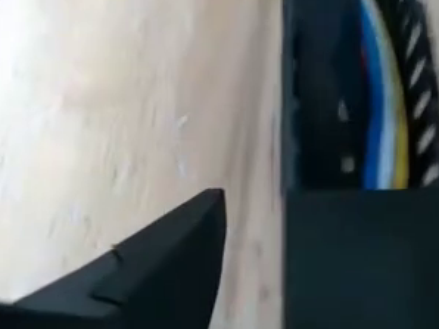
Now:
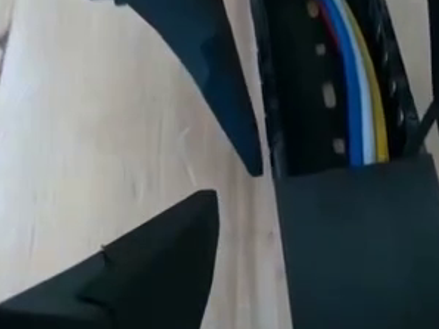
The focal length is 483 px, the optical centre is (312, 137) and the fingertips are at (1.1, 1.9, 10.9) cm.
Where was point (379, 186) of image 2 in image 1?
[395, 209]
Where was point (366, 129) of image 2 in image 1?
[385, 154]
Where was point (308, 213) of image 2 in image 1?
[315, 227]
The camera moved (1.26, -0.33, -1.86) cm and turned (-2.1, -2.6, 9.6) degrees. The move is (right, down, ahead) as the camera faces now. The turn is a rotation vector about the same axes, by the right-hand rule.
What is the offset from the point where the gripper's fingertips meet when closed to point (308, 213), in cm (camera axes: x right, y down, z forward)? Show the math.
Match in image 1: (315, 227)
Lens distortion: small
Without the rotation = (315, 227) rotated by (2.1, 2.6, -9.6) degrees = (350, 205)
Parallax in x = 350 − 308 = 42 px
Pixels from centre = 350 − 312 = 38 px
Depth = (focal length × move right − pixels from centre × move ahead) / parallax = (483 × 1.26 − 38 × (-1.86)) / 42 = (608.58 − (-70.68)) / 42 = 679.26 / 42 = 16.2 cm
Right of the camera = (x − centre x) × depth / focal length = (308 − 312) × 16.2 / 483 = -0.1 cm
Down from the camera = (y − centre y) × depth / focal length = (213 − 137) × 16.2 / 483 = 2.5 cm
From the fingertips = (right, down, depth) − fingertips = (-0.1, 2.5, 16.2) − (1.1, 1.9, 10.9) = (-1.2, 0.6, 5.3) cm
If I closed now, would that point be between the fingertips? no
